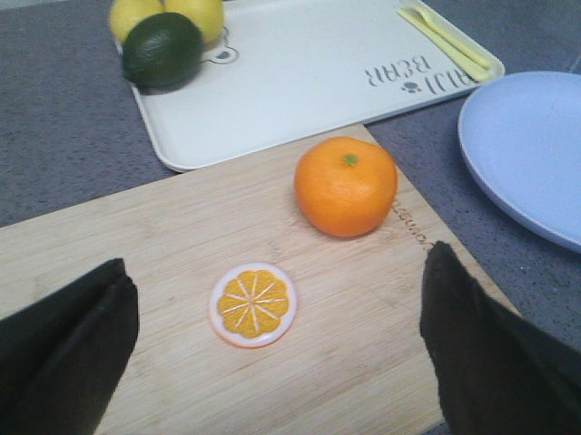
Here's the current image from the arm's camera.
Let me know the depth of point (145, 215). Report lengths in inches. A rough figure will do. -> 13
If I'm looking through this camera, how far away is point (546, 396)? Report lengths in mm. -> 66
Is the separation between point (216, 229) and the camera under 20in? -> Yes.
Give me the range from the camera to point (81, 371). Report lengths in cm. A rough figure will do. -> 8
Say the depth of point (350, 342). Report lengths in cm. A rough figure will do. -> 28
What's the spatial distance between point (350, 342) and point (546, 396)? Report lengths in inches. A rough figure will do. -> 9
